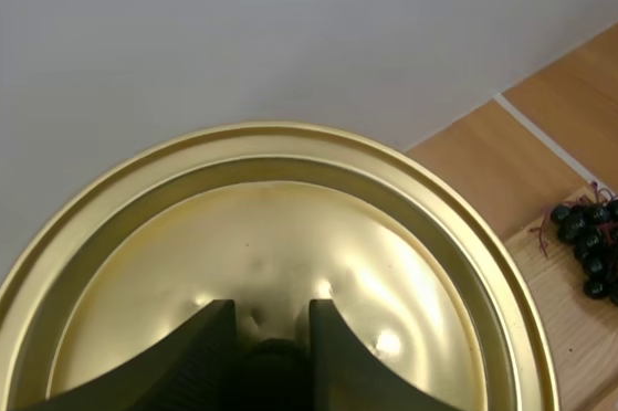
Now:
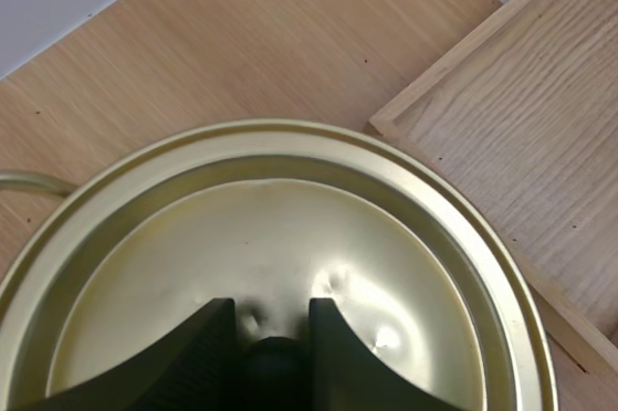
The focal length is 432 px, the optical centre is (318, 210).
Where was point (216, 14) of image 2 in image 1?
hidden
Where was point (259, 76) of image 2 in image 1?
hidden
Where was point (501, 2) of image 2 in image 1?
hidden
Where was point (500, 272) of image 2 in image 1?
moved
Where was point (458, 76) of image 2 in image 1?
hidden
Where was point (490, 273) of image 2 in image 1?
moved
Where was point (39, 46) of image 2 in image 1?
hidden
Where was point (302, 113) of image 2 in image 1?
hidden
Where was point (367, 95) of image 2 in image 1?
hidden
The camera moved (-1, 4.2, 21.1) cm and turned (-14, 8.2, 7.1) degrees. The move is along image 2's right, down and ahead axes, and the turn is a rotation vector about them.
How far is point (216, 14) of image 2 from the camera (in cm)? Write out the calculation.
Same point in image 1: hidden, so can't triangulate
Depth ≈ 23.6 cm
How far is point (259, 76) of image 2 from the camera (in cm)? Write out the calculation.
Same point in image 1: hidden, so can't triangulate
Depth ≈ 22.9 cm
